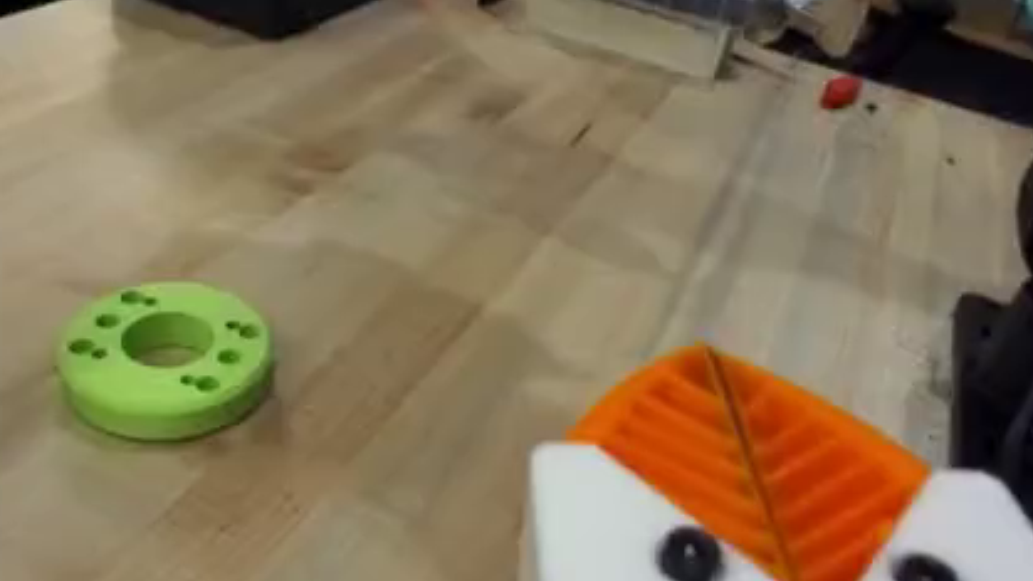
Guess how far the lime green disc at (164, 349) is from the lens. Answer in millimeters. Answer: roughly 410 mm
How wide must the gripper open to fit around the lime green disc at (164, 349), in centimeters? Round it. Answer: roughly 9 cm
